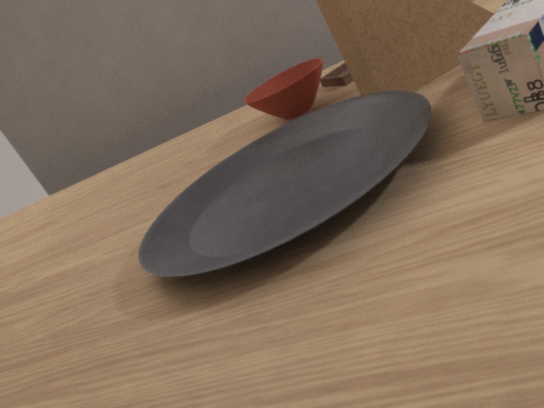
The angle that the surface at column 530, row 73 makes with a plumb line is 0°.
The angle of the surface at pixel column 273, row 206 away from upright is 90°.
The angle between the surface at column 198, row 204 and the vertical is 69°.
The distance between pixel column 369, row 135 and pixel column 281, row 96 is 6.0 inches.
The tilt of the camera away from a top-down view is 70°.
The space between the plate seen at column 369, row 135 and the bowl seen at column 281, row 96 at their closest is 1.9 inches.
